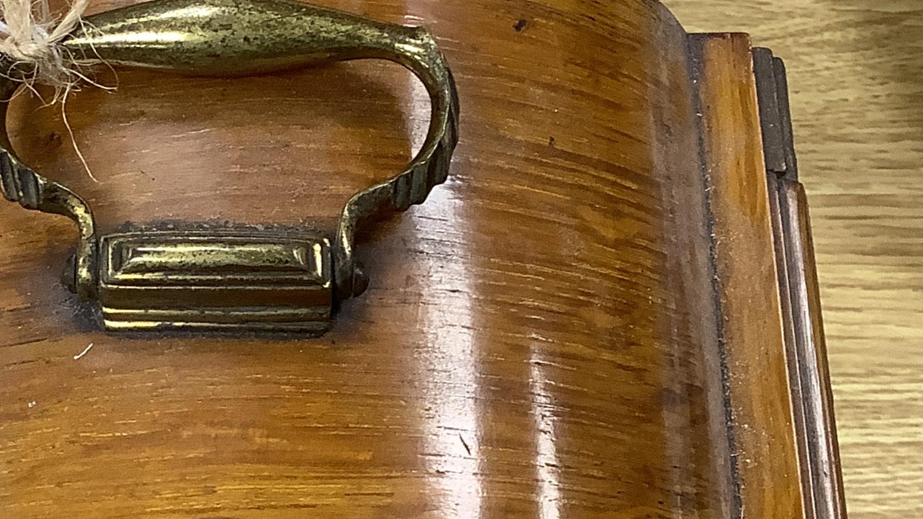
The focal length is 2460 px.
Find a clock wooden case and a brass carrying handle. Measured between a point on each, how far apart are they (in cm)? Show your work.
Clock wooden case: pixel (225, 480), depth: about 38.1 cm
Brass carrying handle: pixel (200, 250), depth: about 37.9 cm
Gap in the image plane: about 3.6 cm
Depth gap = 38.1 - 37.9 = 0.2 cm
Straight-line distance = sqrt(gap in the image plane^2 + depth gap^2) = sqrt(3.6^2 + 0.2^2) = 3.6 cm
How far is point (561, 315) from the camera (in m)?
0.402
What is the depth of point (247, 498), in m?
0.381
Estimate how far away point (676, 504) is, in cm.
40.7
